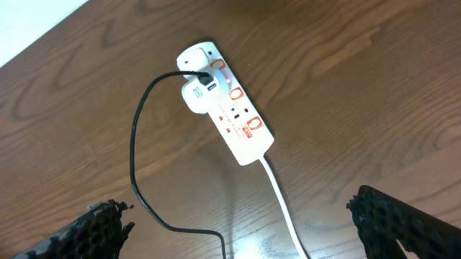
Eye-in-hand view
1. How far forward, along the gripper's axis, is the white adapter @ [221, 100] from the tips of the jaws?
About 26.3 cm along the axis.
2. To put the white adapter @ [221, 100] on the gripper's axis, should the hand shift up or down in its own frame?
You'd move down.
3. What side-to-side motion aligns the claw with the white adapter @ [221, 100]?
Roughly 1.2 cm left.
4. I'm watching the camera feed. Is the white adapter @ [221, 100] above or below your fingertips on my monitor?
The white adapter @ [221, 100] appears above the fingertips in the 2D image.
